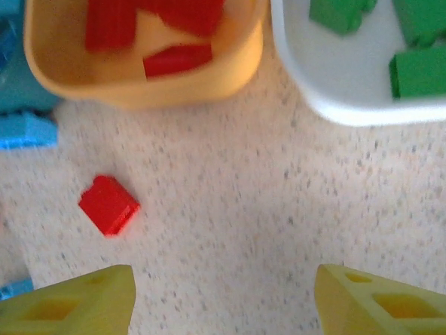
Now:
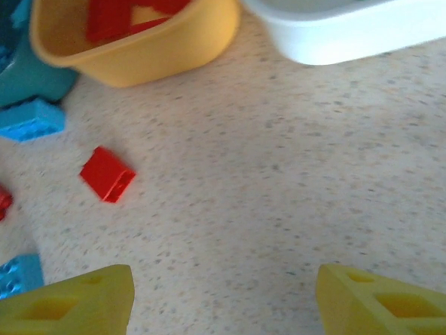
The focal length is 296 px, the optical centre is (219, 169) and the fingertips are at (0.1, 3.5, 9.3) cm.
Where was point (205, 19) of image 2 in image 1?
[232, 69]
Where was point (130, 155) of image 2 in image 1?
[134, 184]
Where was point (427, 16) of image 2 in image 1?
out of view
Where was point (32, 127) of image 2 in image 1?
[20, 140]
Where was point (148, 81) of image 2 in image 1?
[156, 106]
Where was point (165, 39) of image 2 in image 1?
[189, 86]
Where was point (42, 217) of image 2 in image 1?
[33, 238]
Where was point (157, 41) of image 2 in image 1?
[180, 87]
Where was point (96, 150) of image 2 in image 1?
[99, 178]
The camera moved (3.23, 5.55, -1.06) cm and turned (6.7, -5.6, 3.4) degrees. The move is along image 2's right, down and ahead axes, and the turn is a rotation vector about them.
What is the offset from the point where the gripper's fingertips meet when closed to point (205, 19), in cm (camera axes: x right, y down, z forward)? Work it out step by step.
In image 1: (232, 69)
Lens distortion: small
Without the rotation = (232, 69) rotated by (-6.7, 5.6, -3.4) degrees = (256, 104)
Disparity in y = 104 - 19 = 85 px
Pixels from centre = 104 - 169 = -65 px
Depth = (focal length × move down - pixels from centre × move ahead) / disparity = (296 × 5.55 - (-65) × (-1.06)) / 85 = (1642.8 - 68.9) / 85 = 1573.9 / 85 = 18.5 cm
Right of the camera = (x - centre x) × depth / focal length = (205 - 219) × 18.5 / 296 = -0.9 cm
Down from the camera = (y - centre y) × depth / focal length = (19 - 169) × 18.5 / 296 = -9.4 cm
From the fingertips = (right, down, depth) - fingertips = (-0.9, -9.4, 18.5) - (0.1, 3.5, 9.3) = (-1.0, -12.9, 9.2) cm
Is that point where the fingertips would close? no
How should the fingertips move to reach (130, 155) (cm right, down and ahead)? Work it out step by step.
In image 1: (134, 184)
Lens distortion: small
Without the rotation = (134, 184) rotated by (-6.7, 5.6, -3.4) degrees = (166, 222)
Disparity in y = 222 - 155 = 67 px
Pixels from centre = 222 - 169 = 53 px
Depth = (focal length × move down - pixels from centre × move ahead) / disparity = (296 × 5.55 - 53 × (-1.06)) / 67 = (1642.8 - (-56.18)) / 67 = 1698.98 / 67 = 25.4 cm
Right of the camera = (x - centre x) × depth / focal length = (130 - 219) × 25.4 / 296 = -7.6 cm
Down from the camera = (y - centre y) × depth / focal length = (155 - 169) × 25.4 / 296 = -1.2 cm
From the fingertips = (right, down, depth) - fingertips = (-7.6, -1.2, 25.4) - (0.1, 3.5, 9.3) = (-7.7, -4.7, 16.1) cm
Is that point where the fingertips would close? no
